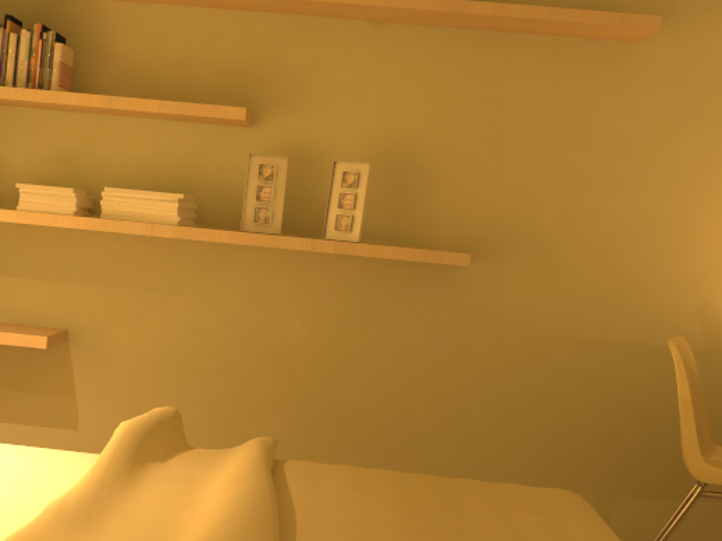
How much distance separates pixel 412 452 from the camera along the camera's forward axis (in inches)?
169

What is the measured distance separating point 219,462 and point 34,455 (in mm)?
468

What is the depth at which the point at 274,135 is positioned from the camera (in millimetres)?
4241

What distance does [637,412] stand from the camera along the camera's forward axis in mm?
4289

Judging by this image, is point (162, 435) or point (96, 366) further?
point (96, 366)

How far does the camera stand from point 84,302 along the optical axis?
167 inches

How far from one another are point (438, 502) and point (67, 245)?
1.97 metres

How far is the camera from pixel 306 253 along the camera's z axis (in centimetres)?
426

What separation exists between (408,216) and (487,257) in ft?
1.00

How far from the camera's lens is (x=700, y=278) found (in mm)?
4278

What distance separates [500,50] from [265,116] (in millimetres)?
831

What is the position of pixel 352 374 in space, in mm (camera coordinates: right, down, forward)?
(-31, 358, 4270)

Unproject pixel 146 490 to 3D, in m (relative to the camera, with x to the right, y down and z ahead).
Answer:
(-0.46, 0.47, 2.61)

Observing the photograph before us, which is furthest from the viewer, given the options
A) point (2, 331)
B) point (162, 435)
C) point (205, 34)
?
point (205, 34)

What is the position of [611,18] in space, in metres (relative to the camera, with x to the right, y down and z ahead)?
(0.78, -0.79, 3.94)

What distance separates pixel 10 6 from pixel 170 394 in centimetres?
147

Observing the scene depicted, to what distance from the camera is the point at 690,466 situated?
358cm

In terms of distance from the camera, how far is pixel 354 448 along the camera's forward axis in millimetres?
4280

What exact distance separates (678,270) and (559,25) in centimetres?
93

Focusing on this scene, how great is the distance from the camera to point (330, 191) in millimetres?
4088

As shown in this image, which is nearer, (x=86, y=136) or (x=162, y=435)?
(x=162, y=435)

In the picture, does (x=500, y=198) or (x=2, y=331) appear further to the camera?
(x=500, y=198)

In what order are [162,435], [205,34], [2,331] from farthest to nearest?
1. [205,34]
2. [2,331]
3. [162,435]
